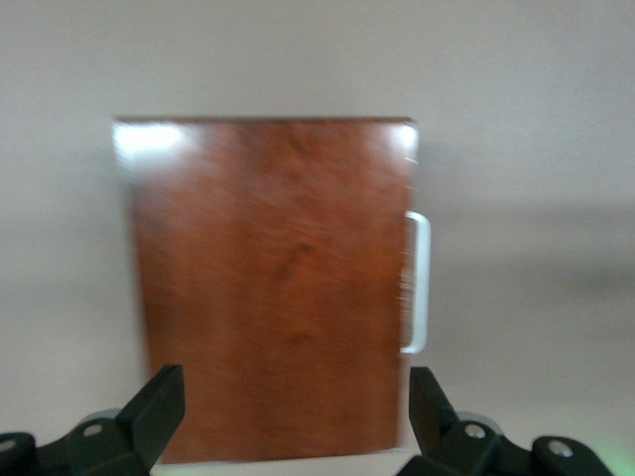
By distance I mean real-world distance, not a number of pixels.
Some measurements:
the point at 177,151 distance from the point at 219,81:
23.7 cm
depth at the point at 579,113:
57.0 cm
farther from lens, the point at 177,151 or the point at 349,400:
the point at 349,400
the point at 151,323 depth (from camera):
36.0 cm
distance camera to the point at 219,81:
52.3 cm
